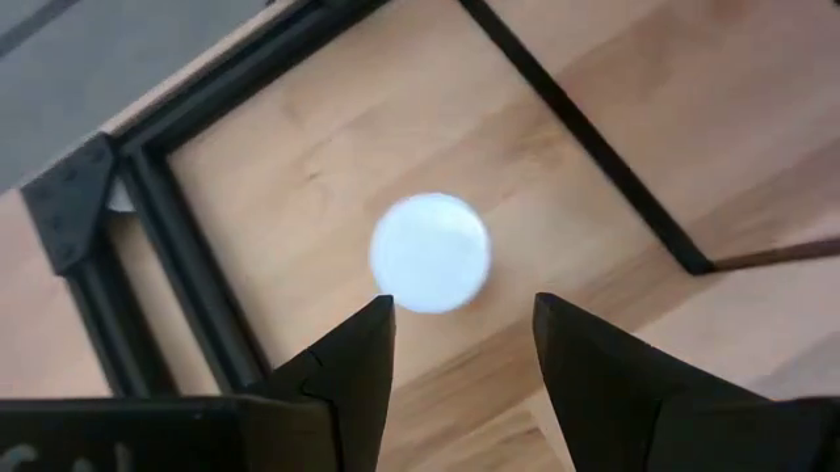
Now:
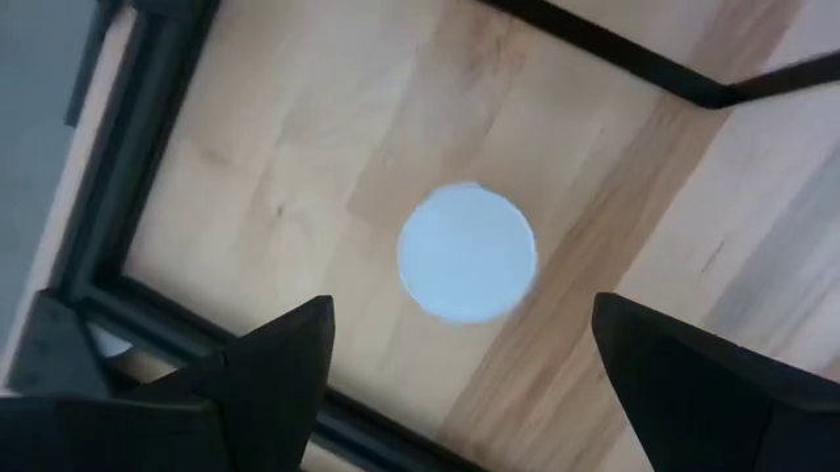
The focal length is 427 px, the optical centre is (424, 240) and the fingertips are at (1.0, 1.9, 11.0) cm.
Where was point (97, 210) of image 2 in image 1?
[184, 102]
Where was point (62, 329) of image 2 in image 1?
[96, 167]
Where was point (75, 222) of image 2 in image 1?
[159, 104]
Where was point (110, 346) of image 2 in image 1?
[118, 202]
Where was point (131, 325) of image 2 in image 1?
[146, 196]
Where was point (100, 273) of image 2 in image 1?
[151, 146]
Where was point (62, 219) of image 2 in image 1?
[151, 98]
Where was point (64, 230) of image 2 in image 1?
[147, 105]
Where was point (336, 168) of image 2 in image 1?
[373, 168]
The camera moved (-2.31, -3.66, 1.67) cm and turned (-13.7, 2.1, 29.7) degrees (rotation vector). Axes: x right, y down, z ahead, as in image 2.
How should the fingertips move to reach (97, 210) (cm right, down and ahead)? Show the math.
In image 1: (184, 102)
Lens distortion: small
With the camera's turn undone = (184, 102) rotated by (13.7, -2.1, -29.7) degrees = (77, 141)
Shift in y = 141 − 210 = -69 px
Pixels from centre = 141 − 240 = -99 px
Depth = (focal length × move down − pixels from centre × move ahead) / shift = (427 × (-3.66) − (-99) × 1.67) / (-69) = (-1562.82 − (-165.33)) / (-69) = -1397.49 / (-69) = 20.3 cm
Right of the camera ≈ -15.8 cm
Down from the camera ≈ -1.4 cm
From the fingertips = (right, down, depth) − fingertips = (-15.8, -1.4, 20.3) − (1.0, 1.9, 11.0) = (-16.8, -3.3, 9.3) cm
Is that point where the fingertips would close? no
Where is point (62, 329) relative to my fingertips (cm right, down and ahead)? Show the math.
In image 1: (96, 167)
Lens distortion: small
With the camera's turn undone = (96, 167) rotated by (13.7, -2.1, -29.7) degrees = (44, 249)
Shift in y = 249 − 329 = -80 px
Pixels from centre = 249 − 240 = 9 px
Depth = (focal length × move down − pixels from centre × move ahead) / shift = (427 × (-3.66) − 9 × 1.67) / (-80) = (-1562.82 − 15.03) / (-80) = -1577.85 / (-80) = 19.7 cm
Right of the camera ≈ -17.0 cm
Down from the camera ≈ 4.2 cm
From the fingertips = (right, down, depth) − fingertips = (-17.0, 4.2, 19.7) − (1.0, 1.9, 11.0) = (-18.0, 2.3, 8.7) cm
Is that point where the fingertips would close? no
